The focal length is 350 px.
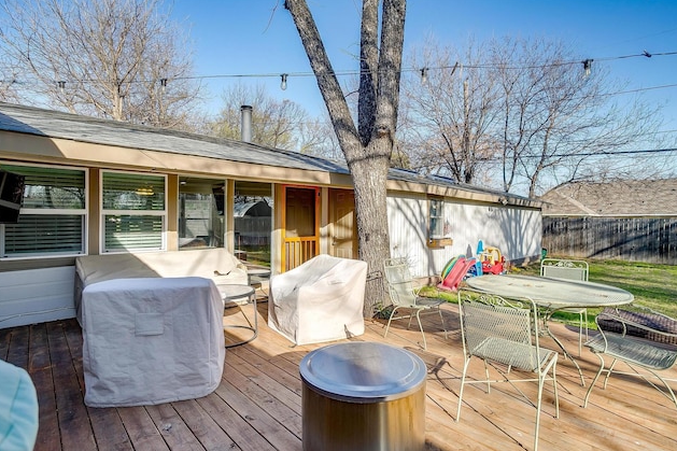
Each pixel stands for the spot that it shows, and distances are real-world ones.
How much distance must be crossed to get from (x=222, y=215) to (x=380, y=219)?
104 inches

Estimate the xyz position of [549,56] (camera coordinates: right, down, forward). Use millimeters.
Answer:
(8770, -7027, 14770)

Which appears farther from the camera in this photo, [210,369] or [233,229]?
[233,229]

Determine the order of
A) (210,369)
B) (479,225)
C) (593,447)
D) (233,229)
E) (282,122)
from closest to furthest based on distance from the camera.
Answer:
(593,447) → (210,369) → (233,229) → (479,225) → (282,122)

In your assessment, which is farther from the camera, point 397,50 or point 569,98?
point 569,98

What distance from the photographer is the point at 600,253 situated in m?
14.6

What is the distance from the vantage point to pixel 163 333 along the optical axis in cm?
264

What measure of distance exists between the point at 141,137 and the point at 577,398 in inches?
213

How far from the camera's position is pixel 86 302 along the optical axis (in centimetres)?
248

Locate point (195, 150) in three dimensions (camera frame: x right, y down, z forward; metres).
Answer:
(-1.84, -0.97, 4.56)

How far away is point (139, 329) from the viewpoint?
8.50 feet

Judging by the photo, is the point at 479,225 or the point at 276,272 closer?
the point at 276,272

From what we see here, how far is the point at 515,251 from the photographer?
1193 cm

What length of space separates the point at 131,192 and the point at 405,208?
4.95 m

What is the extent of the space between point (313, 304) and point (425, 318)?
203 cm

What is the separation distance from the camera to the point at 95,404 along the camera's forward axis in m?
2.59

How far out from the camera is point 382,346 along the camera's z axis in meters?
2.31

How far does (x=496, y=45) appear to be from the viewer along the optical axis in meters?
15.3

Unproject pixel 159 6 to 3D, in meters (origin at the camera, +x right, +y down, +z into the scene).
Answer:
(-6.15, -7.52, 12.16)

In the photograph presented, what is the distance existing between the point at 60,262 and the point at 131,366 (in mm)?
2934

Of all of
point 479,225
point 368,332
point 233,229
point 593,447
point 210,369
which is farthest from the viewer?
point 479,225

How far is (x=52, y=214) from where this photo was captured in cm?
450

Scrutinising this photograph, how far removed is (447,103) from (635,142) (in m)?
7.36
